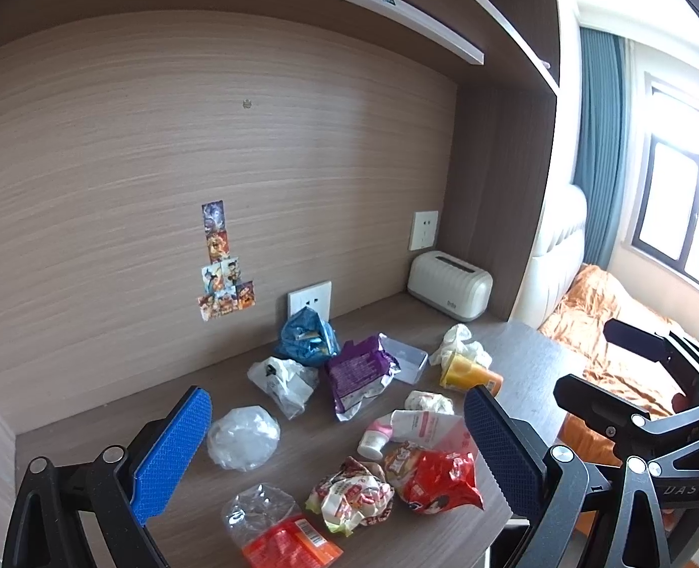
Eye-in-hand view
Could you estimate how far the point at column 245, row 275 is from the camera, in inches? ~16.4 inches
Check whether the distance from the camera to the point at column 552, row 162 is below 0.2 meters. no
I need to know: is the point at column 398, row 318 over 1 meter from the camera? no
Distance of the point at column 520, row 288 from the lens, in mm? ~595 millimeters
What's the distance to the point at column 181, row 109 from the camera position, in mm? ~268 millimeters
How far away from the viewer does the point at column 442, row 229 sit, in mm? ~704 millimeters
